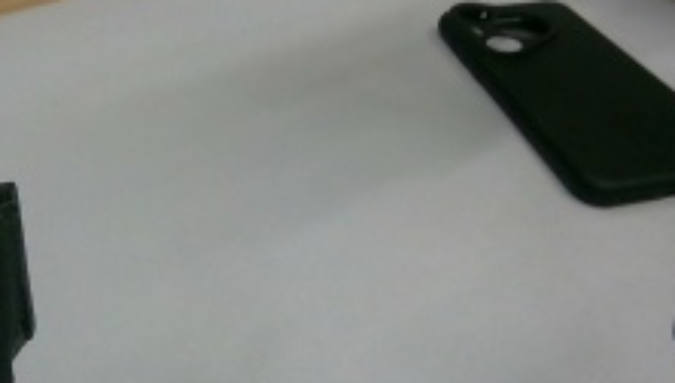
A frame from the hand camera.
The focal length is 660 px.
whats closer to the camera the surface at (83,62) or the surface at (411,345)
Answer in JSON.
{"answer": "surface at (411,345)"}
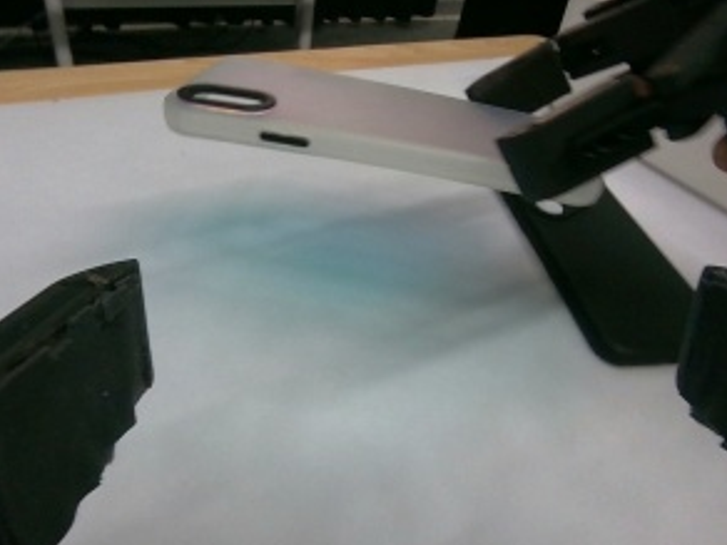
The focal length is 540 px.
whats closer to the camera the surface at (685,439) or the surface at (11,78)
Answer in JSON.
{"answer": "surface at (685,439)"}
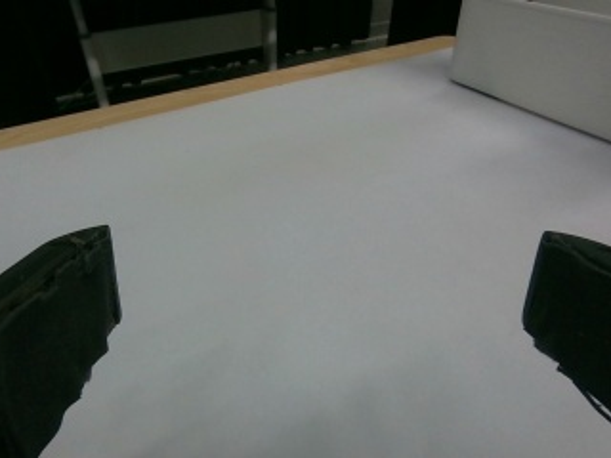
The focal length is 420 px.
whats closer to the camera the surface at (434,149) or the surface at (529,388)
Answer in JSON.
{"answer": "surface at (529,388)"}
